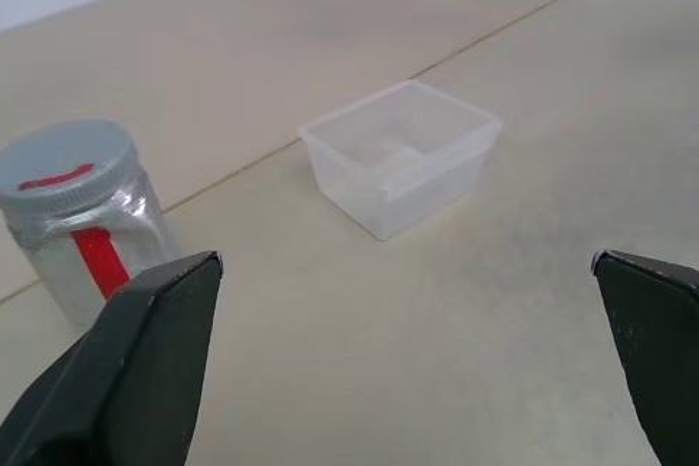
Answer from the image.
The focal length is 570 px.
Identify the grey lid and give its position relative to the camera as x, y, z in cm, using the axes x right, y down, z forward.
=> (-9.6, -2.5, 19.2)
